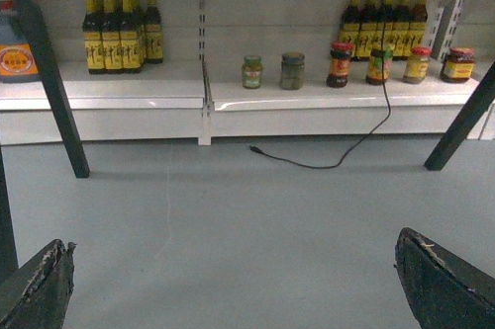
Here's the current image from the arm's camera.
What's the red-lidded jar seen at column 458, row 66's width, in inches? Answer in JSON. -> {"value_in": 3.4}
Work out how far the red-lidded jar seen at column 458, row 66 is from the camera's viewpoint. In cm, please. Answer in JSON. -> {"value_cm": 127.3}
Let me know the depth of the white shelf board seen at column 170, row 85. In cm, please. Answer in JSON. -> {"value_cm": 129.7}
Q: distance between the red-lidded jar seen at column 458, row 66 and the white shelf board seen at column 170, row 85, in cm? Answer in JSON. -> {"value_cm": 93.1}
